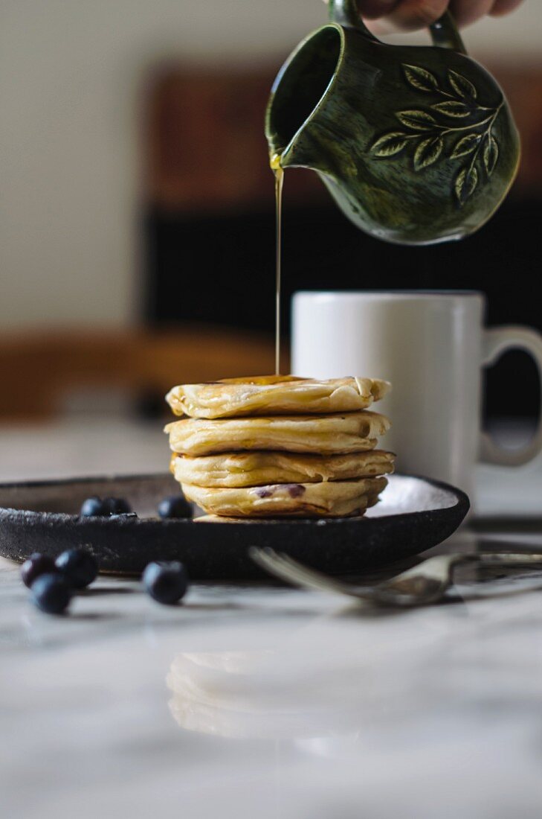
Next: the stack of pancakes or the stream of syrup, which is closer to the camera?
A. the stack of pancakes
B. the stream of syrup
A
What's the camera depth reading for the pancake near column 277, row 467?
A. 78.4 centimetres
B. 55.0 centimetres
B
What's the distance from my viewpoint to the golden brown pancake near column 273, row 396?
A. 55.1 centimetres
B. 36.0 centimetres
A
Is it the case that the surface at column 239, row 596 is closer to the camera than the surface at column 172, row 701?
A. Yes
B. No
B
Need depth of the surface at column 56, row 596 from the camera.
A. 141.6 centimetres
B. 48.8 centimetres
C. 69.6 centimetres
D. 99.3 centimetres
B
Any idea how far the golden brown pancake near column 273, row 396 is from the pancake near column 277, row 467?
A. 2.5 centimetres
B. 4.8 centimetres
A
what depth is the surface at column 432, row 602 at
A. 29.1 centimetres
B. 50.3 centimetres
B
